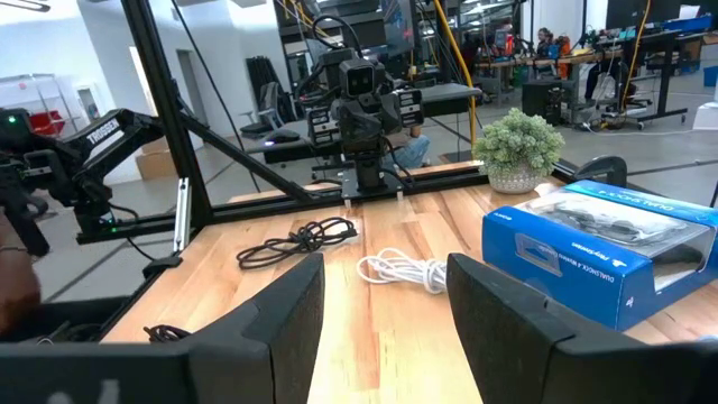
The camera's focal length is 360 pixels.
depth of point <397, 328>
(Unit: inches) 14.9 inches
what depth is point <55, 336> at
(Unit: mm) 389 millimeters
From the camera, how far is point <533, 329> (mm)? 64 millimeters
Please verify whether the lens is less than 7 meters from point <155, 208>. Yes
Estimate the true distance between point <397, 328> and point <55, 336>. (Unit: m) 0.369 meters
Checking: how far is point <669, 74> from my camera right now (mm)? 3715 millimeters
